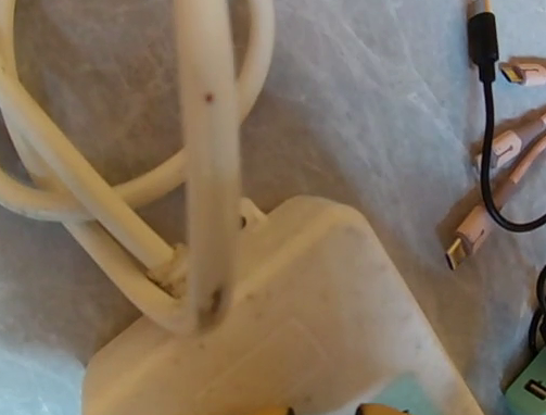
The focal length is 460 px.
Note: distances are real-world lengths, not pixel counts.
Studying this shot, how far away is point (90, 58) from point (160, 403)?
0.080 metres

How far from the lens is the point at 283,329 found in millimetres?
88

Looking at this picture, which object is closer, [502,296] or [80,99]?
[80,99]

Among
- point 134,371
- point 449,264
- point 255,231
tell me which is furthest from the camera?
point 449,264

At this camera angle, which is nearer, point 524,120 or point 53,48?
point 53,48

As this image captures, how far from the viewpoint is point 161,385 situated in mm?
84

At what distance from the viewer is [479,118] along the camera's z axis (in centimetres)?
13.9

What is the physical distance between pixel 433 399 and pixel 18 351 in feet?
0.355

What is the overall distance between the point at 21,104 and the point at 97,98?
0.073ft

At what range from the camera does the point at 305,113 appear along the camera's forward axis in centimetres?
12.0

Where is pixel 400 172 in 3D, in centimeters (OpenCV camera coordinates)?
(3.7, -1.0, 13.1)

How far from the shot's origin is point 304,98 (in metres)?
0.119

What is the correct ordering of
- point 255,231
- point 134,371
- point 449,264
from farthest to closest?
point 449,264 > point 255,231 > point 134,371

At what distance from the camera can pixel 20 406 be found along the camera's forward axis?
0.102 m

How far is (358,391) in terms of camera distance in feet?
0.316

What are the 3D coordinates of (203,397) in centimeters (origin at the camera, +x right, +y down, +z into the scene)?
(-1.5, 3.8, 8.6)

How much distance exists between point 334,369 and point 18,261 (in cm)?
8.0

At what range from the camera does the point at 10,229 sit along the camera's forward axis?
0.099m

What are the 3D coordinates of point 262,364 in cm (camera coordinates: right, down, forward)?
(-0.3, 3.2, 8.8)

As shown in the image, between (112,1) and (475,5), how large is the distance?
0.114 metres

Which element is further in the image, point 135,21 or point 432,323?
point 432,323

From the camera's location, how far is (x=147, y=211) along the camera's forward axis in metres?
0.109

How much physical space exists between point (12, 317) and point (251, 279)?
0.067 m
